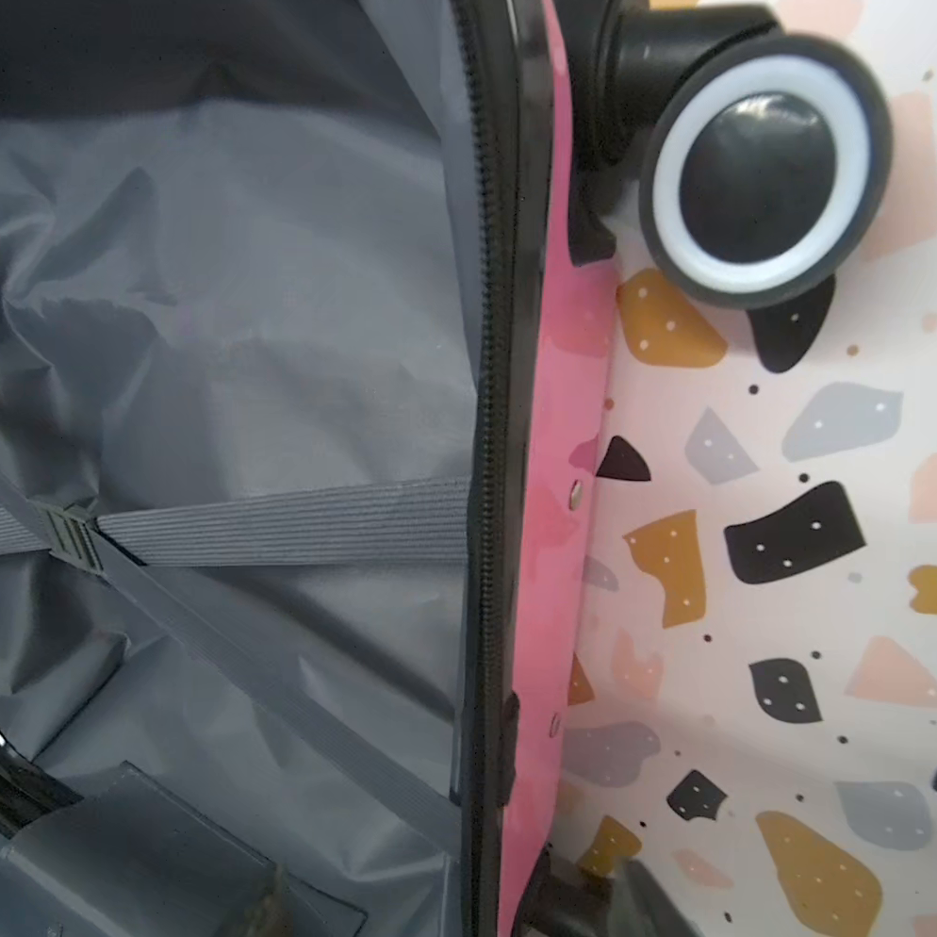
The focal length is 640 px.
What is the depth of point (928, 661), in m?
0.21
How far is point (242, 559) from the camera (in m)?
0.22
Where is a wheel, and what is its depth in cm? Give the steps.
Location: (767, 152)
Endpoints: (665, 108), (863, 231)
Span in the image = √((863 - 665)² + (231 - 108)²) = 233 px
True span ≈ 5.4 cm
Depth = focal length · true span / span in the image = 640 · 5.4 / 233 = 14.8 cm
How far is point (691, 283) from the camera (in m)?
0.17
